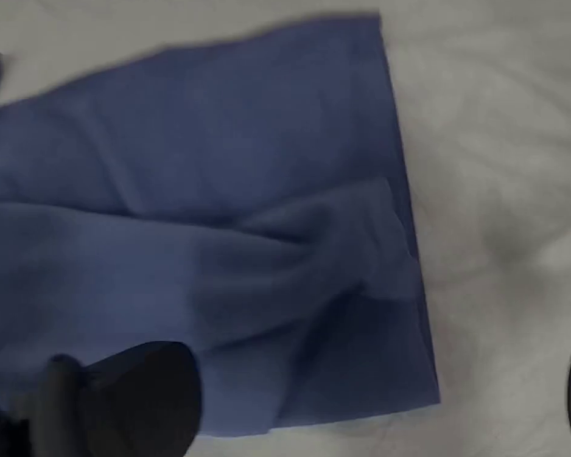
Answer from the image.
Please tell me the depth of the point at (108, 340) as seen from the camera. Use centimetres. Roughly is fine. 18 centimetres.
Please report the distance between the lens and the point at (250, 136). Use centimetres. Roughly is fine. 20 centimetres.
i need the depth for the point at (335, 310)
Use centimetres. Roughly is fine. 16 centimetres.
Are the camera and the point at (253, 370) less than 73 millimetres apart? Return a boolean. False
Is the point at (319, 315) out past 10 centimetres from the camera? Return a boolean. True
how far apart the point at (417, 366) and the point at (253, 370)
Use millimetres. 75 millimetres.
